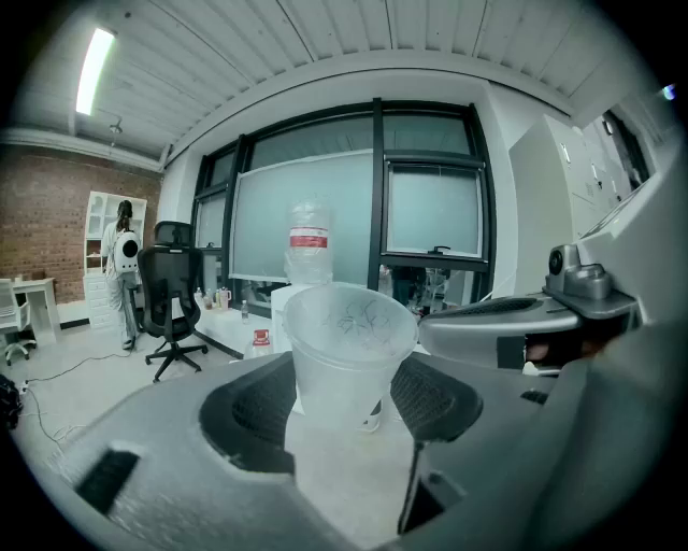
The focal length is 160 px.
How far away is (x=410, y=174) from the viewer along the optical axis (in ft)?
3.852

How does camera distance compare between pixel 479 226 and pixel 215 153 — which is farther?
pixel 215 153

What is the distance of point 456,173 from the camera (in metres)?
1.074

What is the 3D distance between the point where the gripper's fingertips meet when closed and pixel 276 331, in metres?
0.870

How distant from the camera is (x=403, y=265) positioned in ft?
3.881

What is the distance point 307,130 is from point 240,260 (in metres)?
1.665

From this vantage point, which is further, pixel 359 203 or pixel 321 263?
pixel 359 203

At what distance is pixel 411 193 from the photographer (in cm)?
118.7

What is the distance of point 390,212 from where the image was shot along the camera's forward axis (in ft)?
3.996

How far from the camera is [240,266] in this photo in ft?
5.551

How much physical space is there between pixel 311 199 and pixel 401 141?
1150 millimetres

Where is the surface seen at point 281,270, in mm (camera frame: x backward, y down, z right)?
(-1543, -28, -636)

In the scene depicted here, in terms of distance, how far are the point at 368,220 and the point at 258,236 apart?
1156mm

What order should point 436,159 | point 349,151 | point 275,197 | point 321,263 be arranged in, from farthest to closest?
point 275,197 → point 349,151 → point 436,159 → point 321,263

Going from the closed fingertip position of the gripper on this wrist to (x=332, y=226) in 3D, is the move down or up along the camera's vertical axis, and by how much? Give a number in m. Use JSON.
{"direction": "up", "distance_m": 0.313}

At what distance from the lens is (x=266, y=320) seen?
1.505 meters

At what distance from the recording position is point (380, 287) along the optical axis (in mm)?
1263

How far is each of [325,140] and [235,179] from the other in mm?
1157

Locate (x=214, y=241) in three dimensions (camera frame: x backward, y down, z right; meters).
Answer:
(-1.772, -0.419, -1.716)

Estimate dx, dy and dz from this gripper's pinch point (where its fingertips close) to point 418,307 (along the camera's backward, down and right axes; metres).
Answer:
(-1.161, 0.229, 0.605)

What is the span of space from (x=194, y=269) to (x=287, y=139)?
1683 mm

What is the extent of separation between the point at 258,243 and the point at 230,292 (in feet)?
2.162

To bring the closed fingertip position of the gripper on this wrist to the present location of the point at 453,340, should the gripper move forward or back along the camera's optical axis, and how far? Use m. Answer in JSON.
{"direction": "back", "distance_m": 0.029}

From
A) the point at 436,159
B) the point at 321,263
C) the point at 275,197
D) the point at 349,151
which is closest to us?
the point at 321,263

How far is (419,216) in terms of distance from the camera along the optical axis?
1.185 meters

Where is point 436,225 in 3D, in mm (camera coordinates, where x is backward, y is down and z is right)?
(-1157, -381, 725)
